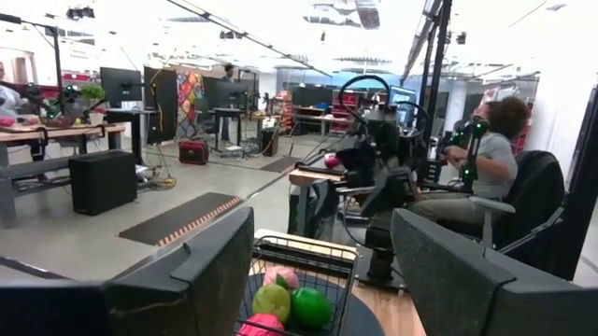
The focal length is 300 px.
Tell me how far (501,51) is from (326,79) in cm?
296.3

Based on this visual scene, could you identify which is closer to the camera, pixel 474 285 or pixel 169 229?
pixel 474 285

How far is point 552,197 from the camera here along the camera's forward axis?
1691 mm

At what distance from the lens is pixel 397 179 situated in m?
0.50

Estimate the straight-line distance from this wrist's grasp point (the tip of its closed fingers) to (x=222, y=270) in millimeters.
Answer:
47

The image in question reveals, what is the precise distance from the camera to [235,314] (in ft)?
0.28

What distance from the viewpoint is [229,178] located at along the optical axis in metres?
4.84

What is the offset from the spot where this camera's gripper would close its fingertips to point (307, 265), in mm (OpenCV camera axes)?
(9, 236, 702)

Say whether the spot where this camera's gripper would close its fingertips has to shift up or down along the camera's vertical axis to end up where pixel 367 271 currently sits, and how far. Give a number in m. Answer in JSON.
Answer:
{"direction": "down", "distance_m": 0.240}

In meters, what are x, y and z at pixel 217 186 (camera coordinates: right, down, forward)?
(-1.208, 0.228, 4.371)

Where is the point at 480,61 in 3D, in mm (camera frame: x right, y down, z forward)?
(3021, -1838, 5030)

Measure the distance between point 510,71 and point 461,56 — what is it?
0.81 m

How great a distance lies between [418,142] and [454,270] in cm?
48.5

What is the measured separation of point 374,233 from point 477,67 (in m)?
5.49

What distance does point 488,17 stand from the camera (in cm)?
474.7

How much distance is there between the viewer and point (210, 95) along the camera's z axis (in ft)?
19.19

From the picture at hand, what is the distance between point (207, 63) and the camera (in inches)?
233.02

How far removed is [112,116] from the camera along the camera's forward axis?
3.66m

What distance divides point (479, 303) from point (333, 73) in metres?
6.01

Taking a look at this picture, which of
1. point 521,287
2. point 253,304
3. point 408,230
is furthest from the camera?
point 253,304

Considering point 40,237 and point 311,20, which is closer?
point 40,237

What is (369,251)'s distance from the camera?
876 millimetres

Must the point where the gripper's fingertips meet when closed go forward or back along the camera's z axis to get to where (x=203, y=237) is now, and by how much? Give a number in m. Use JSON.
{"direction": "back", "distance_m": 0.031}

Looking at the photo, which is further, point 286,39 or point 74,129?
point 286,39

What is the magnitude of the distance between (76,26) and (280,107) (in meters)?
3.55

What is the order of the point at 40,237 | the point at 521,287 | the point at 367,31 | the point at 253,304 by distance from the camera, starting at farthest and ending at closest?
the point at 367,31 → the point at 40,237 → the point at 253,304 → the point at 521,287

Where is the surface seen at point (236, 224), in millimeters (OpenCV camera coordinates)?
(-19, 16, 88)
